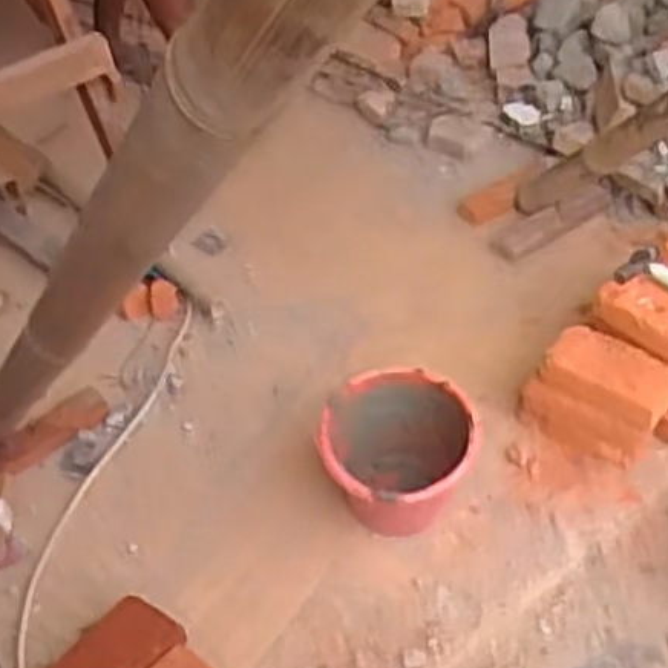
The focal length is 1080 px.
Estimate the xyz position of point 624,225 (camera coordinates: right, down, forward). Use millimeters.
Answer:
(611, -225, 2298)

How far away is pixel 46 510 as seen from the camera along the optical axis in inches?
72.36

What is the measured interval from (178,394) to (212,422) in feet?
0.353

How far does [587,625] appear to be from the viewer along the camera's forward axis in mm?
1627

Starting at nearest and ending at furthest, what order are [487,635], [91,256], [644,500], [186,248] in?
[91,256] → [487,635] → [644,500] → [186,248]

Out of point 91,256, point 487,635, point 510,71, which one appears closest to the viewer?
point 91,256

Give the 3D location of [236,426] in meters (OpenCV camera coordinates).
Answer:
(-0.177, 0.169, 1.941)

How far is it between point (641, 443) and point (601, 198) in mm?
718

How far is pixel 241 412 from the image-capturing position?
6.426ft

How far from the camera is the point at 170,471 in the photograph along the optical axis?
6.229 ft

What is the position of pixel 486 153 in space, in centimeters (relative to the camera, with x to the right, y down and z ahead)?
(36.5, -43.0, 261.8)

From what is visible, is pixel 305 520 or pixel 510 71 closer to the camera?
pixel 305 520

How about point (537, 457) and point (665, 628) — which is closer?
point (665, 628)

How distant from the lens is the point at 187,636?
154.0 centimetres

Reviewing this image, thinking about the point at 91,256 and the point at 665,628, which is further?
the point at 665,628

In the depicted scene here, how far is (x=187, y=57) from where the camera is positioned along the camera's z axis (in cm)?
48.0

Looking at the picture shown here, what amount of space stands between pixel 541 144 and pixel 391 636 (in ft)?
4.601

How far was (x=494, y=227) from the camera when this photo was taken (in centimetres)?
240.5

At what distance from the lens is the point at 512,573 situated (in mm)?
1669

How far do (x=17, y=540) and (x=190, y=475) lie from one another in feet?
1.049

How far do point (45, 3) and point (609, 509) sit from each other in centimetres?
147.2

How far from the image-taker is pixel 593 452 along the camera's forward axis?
1790 millimetres

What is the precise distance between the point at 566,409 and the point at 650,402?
0.424ft
